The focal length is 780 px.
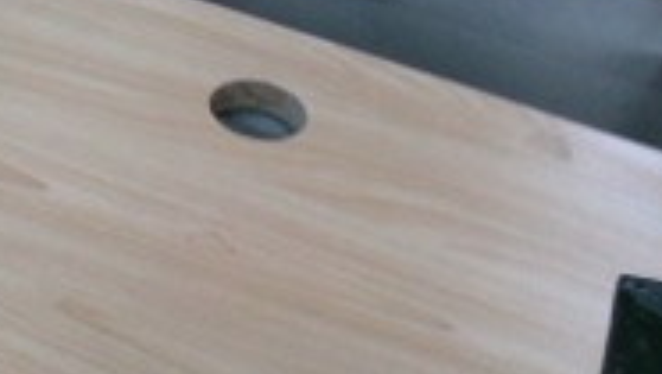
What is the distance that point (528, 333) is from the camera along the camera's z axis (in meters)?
0.325

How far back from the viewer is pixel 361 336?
298 millimetres

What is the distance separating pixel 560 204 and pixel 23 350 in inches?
10.40

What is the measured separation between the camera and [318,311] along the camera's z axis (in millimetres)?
303

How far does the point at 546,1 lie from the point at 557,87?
397 mm

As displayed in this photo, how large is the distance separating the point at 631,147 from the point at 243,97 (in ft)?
0.704

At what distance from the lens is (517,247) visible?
1.193ft

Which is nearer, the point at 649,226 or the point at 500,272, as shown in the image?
the point at 500,272

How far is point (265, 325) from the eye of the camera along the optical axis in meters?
0.290

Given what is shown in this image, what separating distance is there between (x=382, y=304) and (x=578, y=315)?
8.7 centimetres

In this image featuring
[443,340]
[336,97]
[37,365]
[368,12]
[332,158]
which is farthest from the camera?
[368,12]

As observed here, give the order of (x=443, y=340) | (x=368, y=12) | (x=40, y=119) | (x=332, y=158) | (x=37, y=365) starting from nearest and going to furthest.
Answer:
(x=37, y=365)
(x=443, y=340)
(x=40, y=119)
(x=332, y=158)
(x=368, y=12)

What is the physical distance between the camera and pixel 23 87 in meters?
0.361

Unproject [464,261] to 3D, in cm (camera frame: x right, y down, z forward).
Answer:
(5.7, 3.3, 34.7)

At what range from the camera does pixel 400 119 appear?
1.373 ft

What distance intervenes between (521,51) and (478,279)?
159.3cm

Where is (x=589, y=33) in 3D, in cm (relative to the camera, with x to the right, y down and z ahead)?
(60.3, -35.8, 199.9)

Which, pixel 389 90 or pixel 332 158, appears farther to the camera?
pixel 389 90

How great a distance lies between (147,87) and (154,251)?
11.3 cm

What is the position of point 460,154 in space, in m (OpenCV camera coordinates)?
(0.064, -0.015, 0.408)

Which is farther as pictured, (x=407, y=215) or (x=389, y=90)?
(x=389, y=90)

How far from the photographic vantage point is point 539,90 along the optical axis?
1.738 metres

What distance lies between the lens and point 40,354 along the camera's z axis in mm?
253
